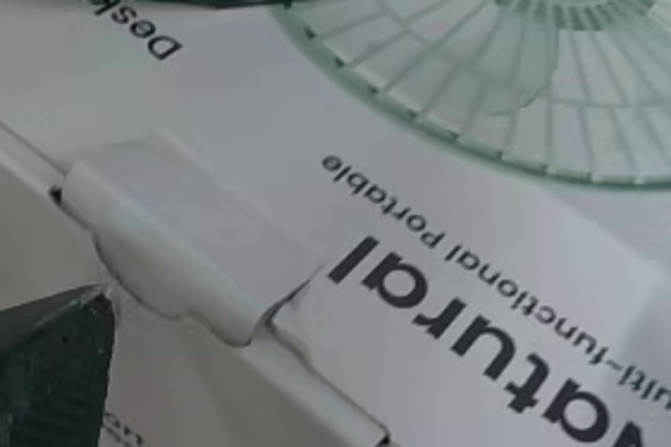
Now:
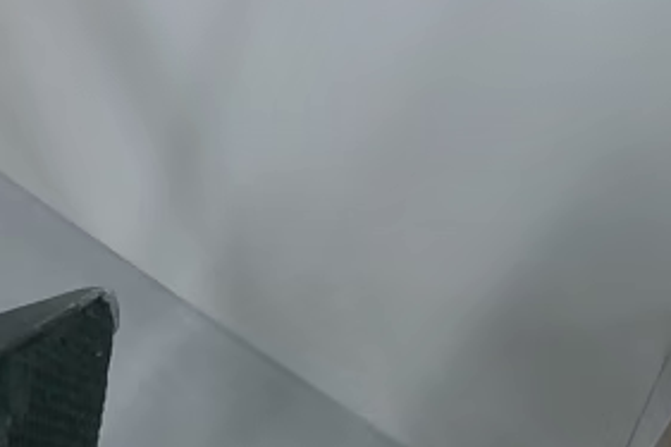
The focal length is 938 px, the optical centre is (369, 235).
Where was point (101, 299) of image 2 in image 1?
on the gripper
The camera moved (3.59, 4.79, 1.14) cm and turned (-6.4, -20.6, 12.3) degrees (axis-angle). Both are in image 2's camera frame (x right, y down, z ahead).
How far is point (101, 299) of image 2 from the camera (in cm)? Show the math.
Same point in image 1: it moves with the camera, so can't triangulate
Depth ~ 9.9 cm
